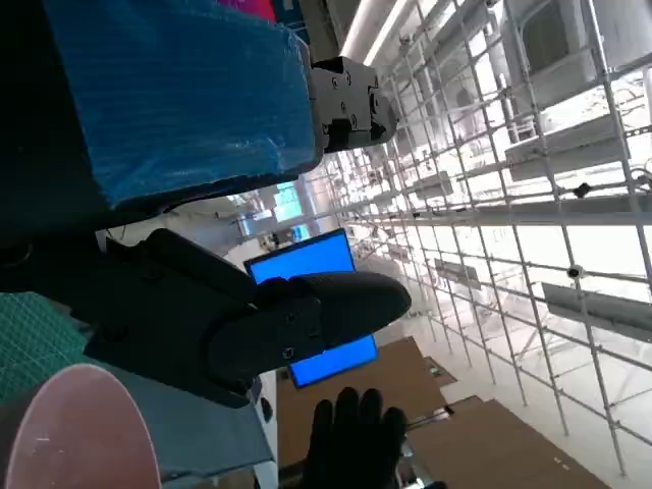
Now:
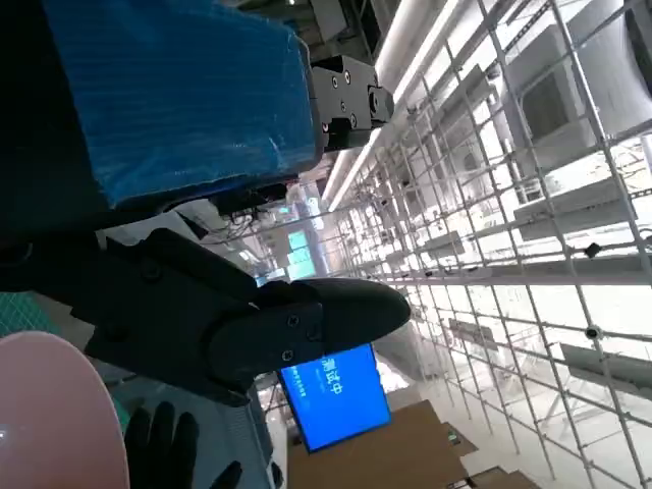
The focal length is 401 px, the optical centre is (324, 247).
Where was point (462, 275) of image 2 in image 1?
[449, 216]
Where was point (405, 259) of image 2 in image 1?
[393, 199]
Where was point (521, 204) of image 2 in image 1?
[512, 143]
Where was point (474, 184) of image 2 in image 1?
[466, 122]
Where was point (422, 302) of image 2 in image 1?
[408, 242]
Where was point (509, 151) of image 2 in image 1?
[504, 86]
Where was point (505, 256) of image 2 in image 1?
[494, 196]
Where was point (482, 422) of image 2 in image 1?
[462, 356]
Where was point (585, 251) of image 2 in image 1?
[574, 191]
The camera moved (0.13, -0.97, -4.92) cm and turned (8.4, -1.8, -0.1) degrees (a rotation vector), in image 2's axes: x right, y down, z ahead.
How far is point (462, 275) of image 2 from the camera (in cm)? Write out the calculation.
Same point in image 1: (449, 216)
Lens distortion: small
Corrected for the turn = (449, 216) rotated by (-8.4, 1.8, 0.1) degrees = (463, 275)
Shift in x = 463 - 462 = 1 px, too small to triangulate
Estimated depth: about 455.7 cm
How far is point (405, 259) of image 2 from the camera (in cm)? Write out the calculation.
Same point in image 1: (393, 199)
Lens distortion: small
Corrected for the turn = (393, 199) rotated by (-8.4, 1.8, 0.1) degrees = (406, 258)
Shift in x = 406 - 405 = 1 px, too small to triangulate
Estimated depth: about 578.1 cm
